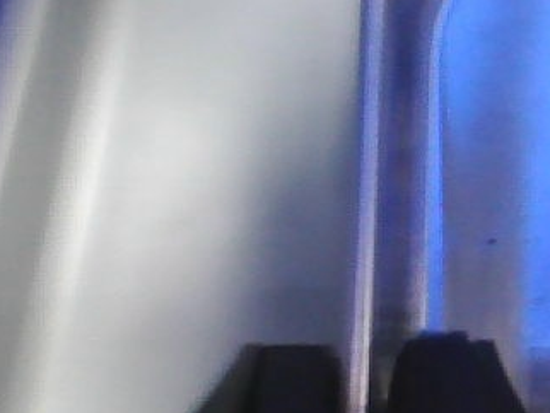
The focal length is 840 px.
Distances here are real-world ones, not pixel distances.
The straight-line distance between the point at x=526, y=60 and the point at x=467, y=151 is 0.02 m.
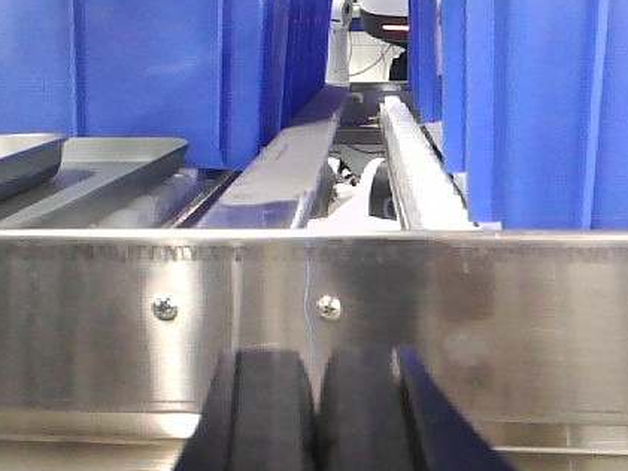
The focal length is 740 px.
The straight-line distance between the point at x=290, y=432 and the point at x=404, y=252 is 0.16 m.
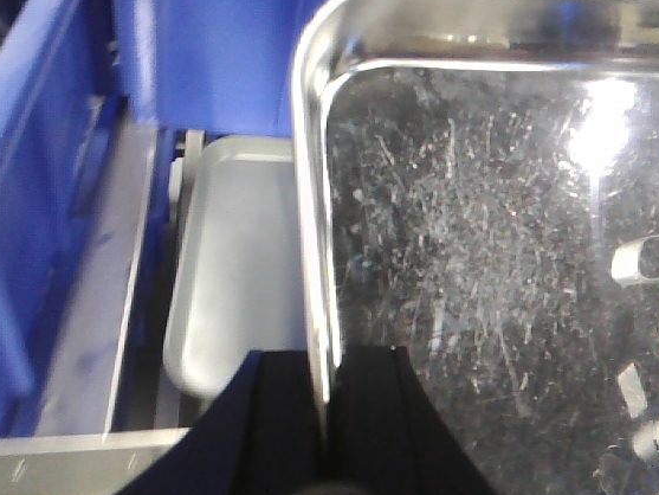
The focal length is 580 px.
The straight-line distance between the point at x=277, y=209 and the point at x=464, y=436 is 0.34 m.
